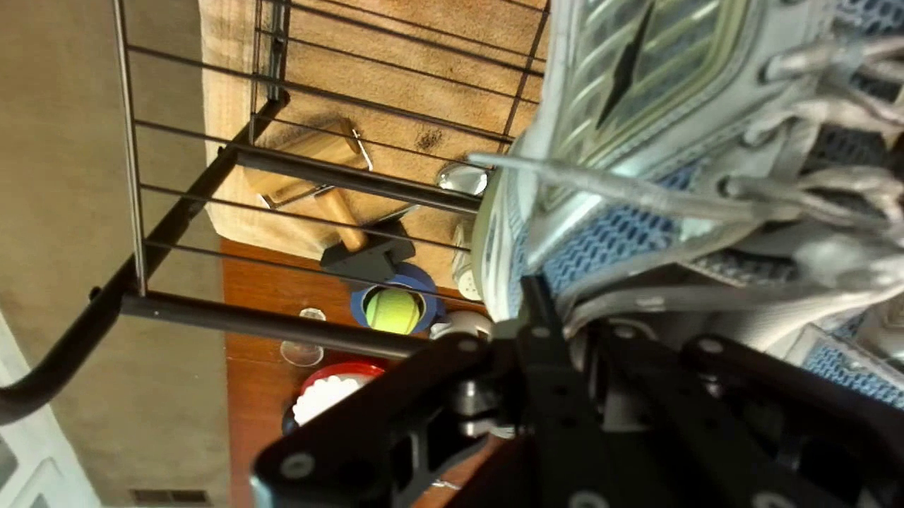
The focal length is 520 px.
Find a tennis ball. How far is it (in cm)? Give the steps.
Pixel: (393, 312)
Endpoints: (366, 306), (419, 314)
Apparent size = √((419 − 366)² + (314 − 306)²) = 54 px
True size ≈ 6.5 cm
Distance = focal length × true size / apparent size = 520 × 6.5 / 54 = 62.6 cm
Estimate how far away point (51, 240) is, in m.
1.48
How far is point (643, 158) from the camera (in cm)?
13.1
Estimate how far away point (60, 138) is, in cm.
131.1
